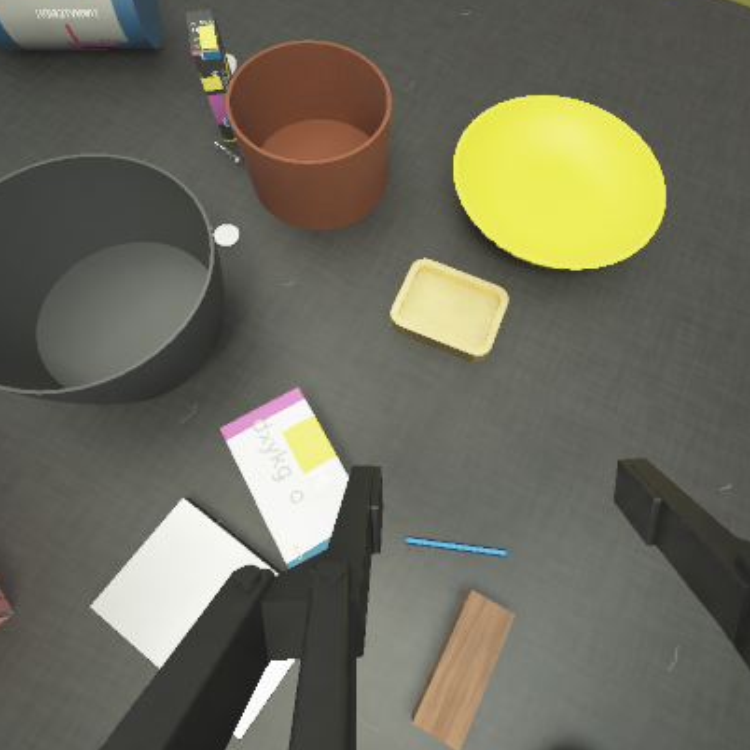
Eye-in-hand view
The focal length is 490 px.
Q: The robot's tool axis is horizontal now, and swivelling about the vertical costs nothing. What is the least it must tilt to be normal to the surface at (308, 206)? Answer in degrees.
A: 1
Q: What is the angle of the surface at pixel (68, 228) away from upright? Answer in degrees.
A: 14
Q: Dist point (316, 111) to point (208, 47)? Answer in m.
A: 0.09
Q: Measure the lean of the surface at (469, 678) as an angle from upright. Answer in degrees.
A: 90
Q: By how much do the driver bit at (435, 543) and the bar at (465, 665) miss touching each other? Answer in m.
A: 0.02
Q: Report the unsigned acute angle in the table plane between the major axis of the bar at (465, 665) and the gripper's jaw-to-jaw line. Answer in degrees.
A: 60
